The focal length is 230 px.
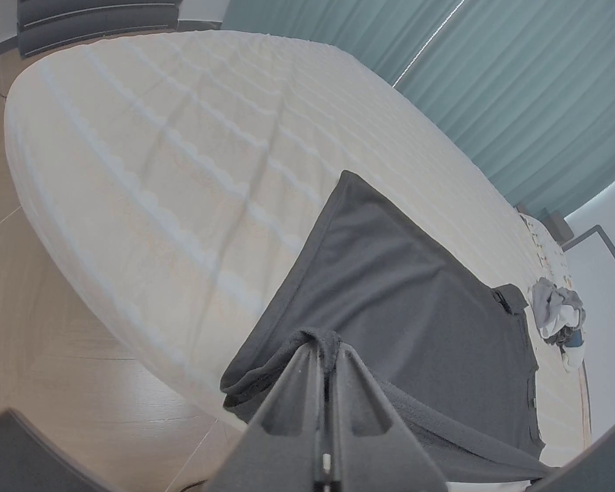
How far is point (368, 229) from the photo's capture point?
0.947 ft

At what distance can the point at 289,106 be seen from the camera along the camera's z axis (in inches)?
14.39

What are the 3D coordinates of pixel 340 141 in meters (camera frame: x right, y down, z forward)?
(0.058, -0.188, 0.382)

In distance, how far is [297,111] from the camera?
0.368 m

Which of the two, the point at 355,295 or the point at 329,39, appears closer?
the point at 355,295

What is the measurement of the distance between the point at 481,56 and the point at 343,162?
1.554 metres

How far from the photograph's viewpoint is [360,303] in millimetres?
227

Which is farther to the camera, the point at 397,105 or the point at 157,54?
the point at 397,105

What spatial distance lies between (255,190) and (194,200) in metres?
0.066

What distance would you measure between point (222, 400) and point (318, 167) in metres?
0.292

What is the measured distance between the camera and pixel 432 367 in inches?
9.08

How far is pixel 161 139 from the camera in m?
0.213

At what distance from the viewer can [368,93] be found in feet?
2.286

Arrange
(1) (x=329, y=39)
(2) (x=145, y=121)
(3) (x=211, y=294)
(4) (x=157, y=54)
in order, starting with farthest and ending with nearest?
1. (1) (x=329, y=39)
2. (4) (x=157, y=54)
3. (2) (x=145, y=121)
4. (3) (x=211, y=294)

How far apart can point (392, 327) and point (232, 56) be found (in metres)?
0.568

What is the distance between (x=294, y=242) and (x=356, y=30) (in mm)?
1743

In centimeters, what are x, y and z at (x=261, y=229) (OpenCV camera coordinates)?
(-4.5, -1.6, 22.4)

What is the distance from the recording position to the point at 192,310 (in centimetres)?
16.4

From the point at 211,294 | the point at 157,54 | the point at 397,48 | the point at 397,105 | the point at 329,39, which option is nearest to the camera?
the point at 211,294

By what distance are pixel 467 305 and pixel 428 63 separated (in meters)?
1.579

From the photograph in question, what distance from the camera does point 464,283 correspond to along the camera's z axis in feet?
1.108

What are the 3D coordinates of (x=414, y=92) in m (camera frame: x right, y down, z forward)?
(0.719, -1.043, 1.247)

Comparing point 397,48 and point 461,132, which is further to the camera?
point 461,132
